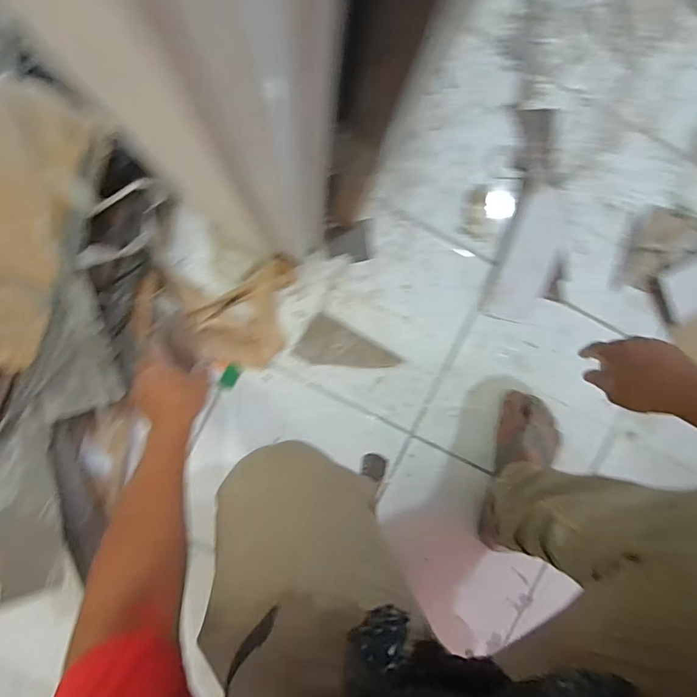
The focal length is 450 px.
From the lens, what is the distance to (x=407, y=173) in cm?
70.6

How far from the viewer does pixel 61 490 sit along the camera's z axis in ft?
2.058

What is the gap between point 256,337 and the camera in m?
0.687

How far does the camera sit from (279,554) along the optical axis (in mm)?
421

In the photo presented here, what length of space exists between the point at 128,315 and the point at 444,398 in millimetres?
492

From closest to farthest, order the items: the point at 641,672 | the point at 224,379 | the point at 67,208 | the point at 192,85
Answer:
the point at 192,85 → the point at 641,672 → the point at 67,208 → the point at 224,379

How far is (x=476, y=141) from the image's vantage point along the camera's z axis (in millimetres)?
697

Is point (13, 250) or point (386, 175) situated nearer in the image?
point (13, 250)

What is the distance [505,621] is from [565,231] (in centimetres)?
64.4

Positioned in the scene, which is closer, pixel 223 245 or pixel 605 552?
pixel 605 552

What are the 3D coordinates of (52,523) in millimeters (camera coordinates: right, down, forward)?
(-400, 236, 609)

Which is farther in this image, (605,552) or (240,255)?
(240,255)

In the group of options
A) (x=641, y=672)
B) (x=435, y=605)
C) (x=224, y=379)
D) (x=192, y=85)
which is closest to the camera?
(x=192, y=85)

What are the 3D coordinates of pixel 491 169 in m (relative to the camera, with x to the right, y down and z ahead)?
(0.220, -0.276, 0.692)

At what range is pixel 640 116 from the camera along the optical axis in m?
0.729

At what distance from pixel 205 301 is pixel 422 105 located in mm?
452

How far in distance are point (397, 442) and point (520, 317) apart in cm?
28.3

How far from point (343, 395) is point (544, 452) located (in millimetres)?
323

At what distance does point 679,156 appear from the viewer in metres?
0.740

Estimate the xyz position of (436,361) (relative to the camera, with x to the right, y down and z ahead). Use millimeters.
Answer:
(141, 21, 719)

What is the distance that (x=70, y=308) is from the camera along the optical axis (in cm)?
60.2

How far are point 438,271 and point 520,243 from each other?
13.3 cm

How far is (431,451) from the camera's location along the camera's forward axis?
72.6 cm
